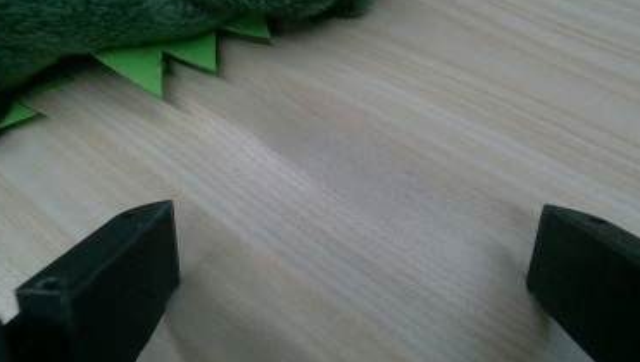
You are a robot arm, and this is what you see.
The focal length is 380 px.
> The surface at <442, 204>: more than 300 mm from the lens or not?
No
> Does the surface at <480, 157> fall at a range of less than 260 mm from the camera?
Yes
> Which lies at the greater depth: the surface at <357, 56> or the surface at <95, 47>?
The surface at <357, 56>
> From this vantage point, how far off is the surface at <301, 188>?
Roughly 111 mm
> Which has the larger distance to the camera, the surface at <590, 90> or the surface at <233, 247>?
The surface at <590, 90>
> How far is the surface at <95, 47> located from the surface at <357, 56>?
Roughly 87 mm
